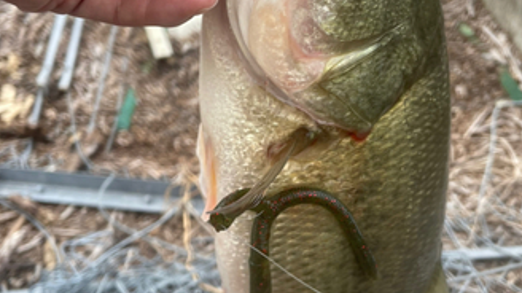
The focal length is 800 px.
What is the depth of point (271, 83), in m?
0.365
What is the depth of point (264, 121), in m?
0.371
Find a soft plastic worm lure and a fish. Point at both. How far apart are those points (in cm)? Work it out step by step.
Soft plastic worm lure: pixel (266, 226), depth ~ 36.1 cm
Fish: pixel (327, 128), depth ~ 36.7 cm
Gap in the image plane ~ 5.3 cm
Depth gap = 36.7 - 36.1 = 0.6 cm
Total distance = sqrt(gap in the image plane**2 + depth gap**2) = sqrt(5.3**2 + 0.6**2) = 5.3 cm
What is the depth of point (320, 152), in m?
0.371
